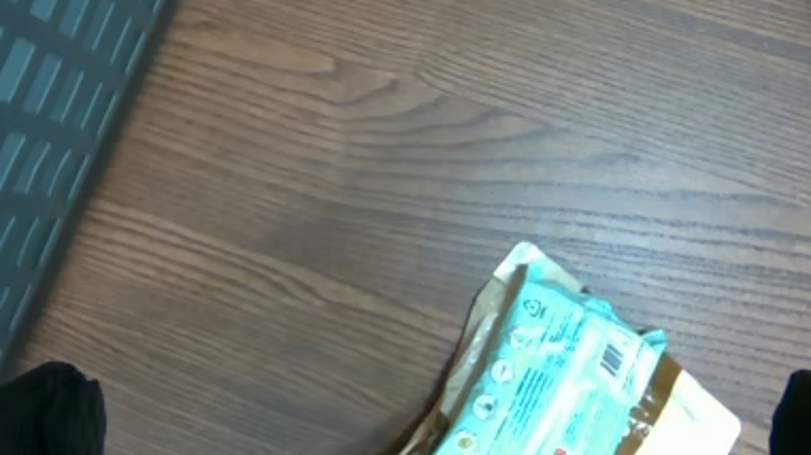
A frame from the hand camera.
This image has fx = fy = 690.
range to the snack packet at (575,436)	332 mm
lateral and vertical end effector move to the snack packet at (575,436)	73 mm right / 193 mm down
